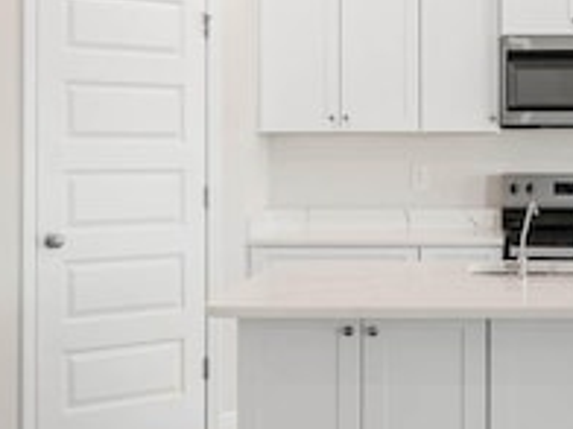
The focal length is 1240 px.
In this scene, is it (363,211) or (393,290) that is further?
(363,211)

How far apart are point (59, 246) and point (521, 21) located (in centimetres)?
218

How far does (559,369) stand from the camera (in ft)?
10.2

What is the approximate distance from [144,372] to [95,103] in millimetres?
1095

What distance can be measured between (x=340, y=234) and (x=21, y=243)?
5.07 feet

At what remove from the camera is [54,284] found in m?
4.91

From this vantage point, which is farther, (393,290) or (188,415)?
(188,415)

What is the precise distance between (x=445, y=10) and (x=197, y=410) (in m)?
2.05

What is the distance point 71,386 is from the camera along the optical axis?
196 inches

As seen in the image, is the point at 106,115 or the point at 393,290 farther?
the point at 106,115

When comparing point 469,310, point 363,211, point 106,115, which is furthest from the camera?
point 363,211

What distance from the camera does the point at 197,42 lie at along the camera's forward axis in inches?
206

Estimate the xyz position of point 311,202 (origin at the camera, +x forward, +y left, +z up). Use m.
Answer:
(5.93, -0.13, 0.06)

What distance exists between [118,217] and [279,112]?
3.17 ft

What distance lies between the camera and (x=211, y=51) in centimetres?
526

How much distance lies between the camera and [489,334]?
3.14 metres

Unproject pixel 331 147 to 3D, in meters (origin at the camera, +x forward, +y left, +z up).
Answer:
(5.91, -0.22, 0.32)

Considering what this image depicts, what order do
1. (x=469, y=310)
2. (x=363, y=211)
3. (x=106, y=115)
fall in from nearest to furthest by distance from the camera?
(x=469, y=310) → (x=106, y=115) → (x=363, y=211)

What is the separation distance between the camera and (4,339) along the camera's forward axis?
4823 mm

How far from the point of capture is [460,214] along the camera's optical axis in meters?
5.85

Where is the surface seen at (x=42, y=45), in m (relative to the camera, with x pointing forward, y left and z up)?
(4.85, 0.90, 0.64)

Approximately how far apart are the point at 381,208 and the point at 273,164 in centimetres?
55

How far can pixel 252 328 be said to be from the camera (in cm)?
321
